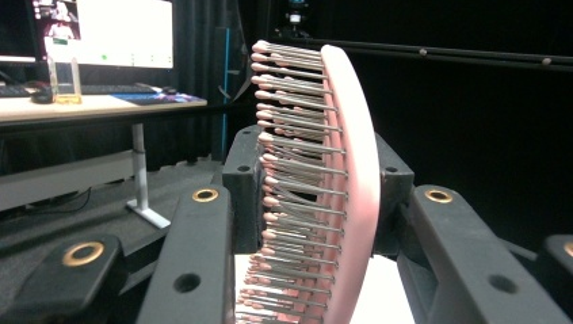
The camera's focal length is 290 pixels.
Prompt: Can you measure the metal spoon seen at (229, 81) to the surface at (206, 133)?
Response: There isn't a metal spoon in this view.

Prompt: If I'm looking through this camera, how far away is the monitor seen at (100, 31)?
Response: Its depth is about 130 cm.

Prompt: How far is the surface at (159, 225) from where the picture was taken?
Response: 159 cm or so.

